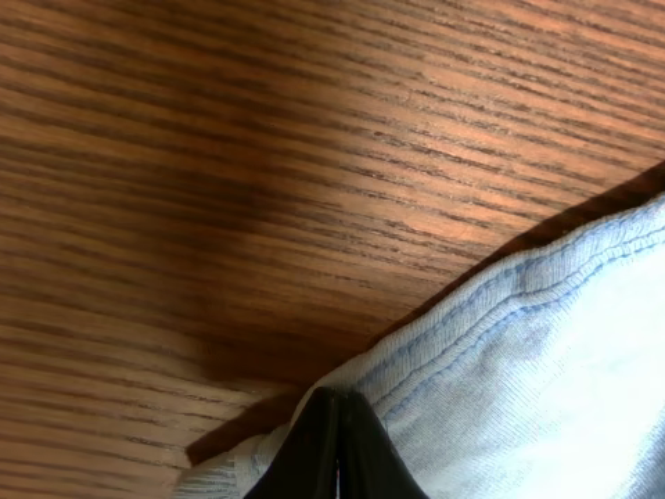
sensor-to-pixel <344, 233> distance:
90mm
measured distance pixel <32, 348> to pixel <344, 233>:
68mm
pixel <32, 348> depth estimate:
92mm
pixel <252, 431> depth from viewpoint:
100mm
